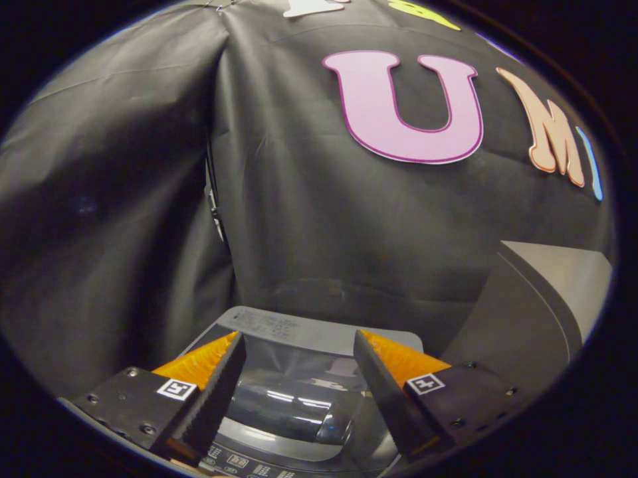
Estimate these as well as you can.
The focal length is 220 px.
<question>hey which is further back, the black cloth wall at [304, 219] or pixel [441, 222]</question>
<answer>The black cloth wall at [304, 219].</answer>
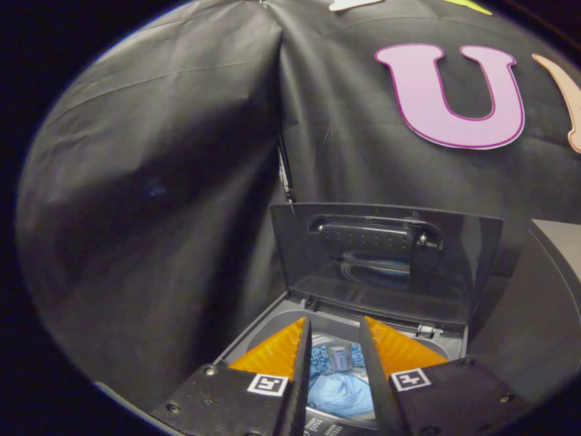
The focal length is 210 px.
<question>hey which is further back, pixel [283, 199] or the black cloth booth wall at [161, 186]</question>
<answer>Pixel [283, 199].</answer>
